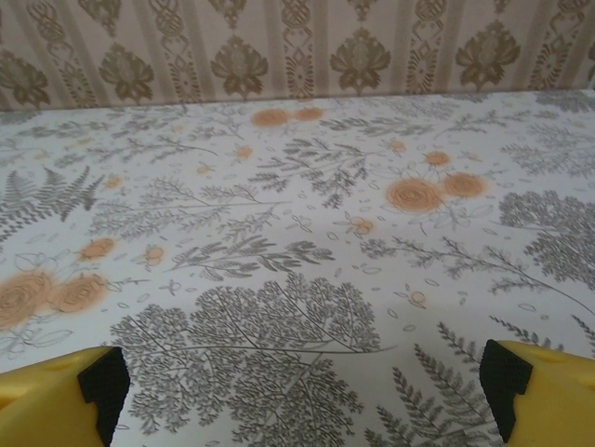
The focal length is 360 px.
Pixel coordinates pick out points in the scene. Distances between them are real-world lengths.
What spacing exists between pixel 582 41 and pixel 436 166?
0.259 m

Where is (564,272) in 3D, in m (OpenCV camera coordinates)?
(0.160, 0.030, 0.217)

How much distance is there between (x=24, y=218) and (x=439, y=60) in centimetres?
44.1

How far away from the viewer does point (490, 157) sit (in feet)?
1.002

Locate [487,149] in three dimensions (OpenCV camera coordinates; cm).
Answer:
(16.4, -6.4, 31.5)

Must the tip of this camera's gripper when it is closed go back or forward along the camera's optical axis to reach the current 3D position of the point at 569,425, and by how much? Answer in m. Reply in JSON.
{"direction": "back", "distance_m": 0.028}

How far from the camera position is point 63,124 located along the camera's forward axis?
40.8cm

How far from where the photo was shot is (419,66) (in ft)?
1.371

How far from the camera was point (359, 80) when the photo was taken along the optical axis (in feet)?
1.423

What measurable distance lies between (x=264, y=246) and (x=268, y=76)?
0.268 m

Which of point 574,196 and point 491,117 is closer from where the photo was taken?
point 574,196

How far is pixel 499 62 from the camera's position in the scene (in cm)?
41.0

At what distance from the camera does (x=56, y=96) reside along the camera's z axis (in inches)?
18.49

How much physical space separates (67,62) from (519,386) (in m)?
0.542

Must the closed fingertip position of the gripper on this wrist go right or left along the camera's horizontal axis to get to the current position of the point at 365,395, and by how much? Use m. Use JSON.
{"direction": "right", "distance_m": 0.030}

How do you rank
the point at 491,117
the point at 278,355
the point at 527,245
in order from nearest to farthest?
1. the point at 278,355
2. the point at 527,245
3. the point at 491,117

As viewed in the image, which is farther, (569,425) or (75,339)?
(75,339)

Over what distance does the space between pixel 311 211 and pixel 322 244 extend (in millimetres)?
34

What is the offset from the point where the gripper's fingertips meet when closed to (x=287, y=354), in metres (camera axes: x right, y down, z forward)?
(-0.008, 0.034, 0.099)

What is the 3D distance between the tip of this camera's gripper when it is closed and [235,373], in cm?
10.7

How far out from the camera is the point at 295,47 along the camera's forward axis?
412 mm

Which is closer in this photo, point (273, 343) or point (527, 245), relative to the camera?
point (273, 343)

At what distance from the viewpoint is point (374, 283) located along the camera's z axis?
0.725ft

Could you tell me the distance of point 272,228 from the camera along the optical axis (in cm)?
26.2

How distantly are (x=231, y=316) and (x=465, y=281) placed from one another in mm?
140

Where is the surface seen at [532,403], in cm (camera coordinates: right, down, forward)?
(4.9, 3.8, 7.5)

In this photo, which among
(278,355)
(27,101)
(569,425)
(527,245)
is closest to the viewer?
(569,425)
